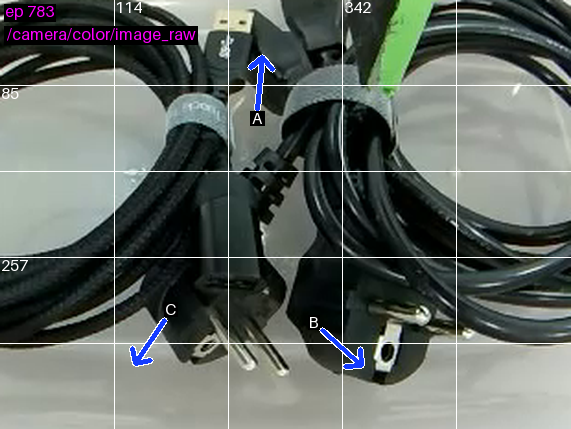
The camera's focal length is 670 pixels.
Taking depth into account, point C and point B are 73 millimeters apart.
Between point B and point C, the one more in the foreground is point B.
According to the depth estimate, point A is 204 millimeters from the camera.
